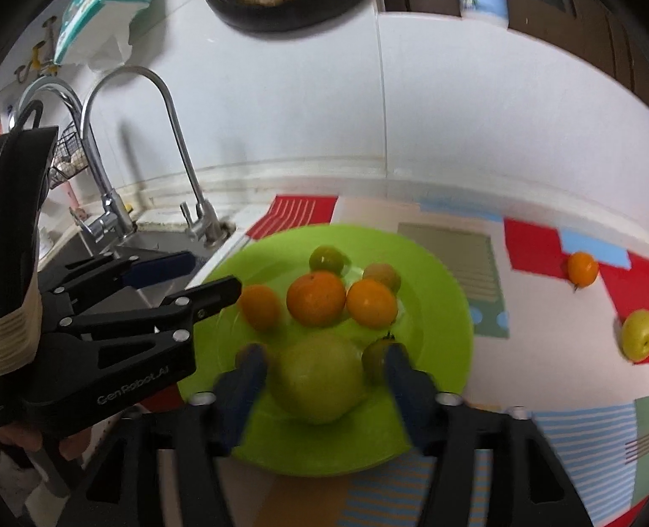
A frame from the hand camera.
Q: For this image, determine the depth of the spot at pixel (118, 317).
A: ~3.4 inches
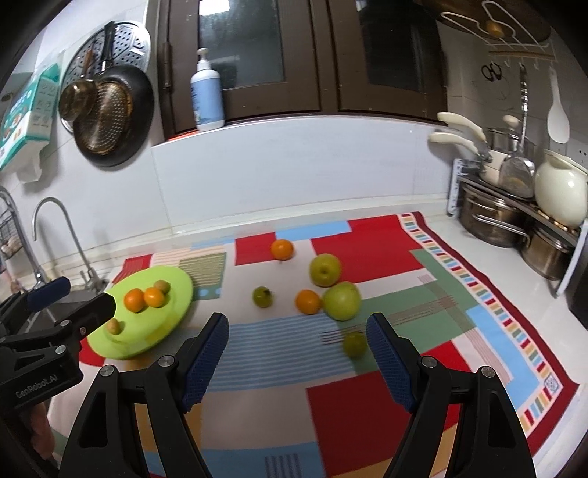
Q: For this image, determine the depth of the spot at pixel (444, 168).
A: ~19.5 inches
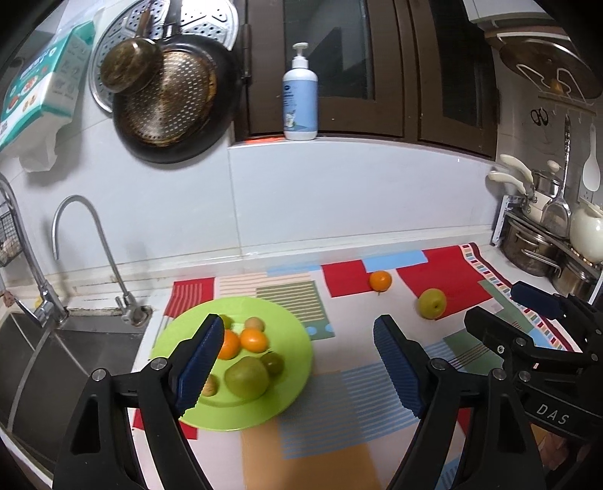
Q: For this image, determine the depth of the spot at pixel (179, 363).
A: ~2.9 inches
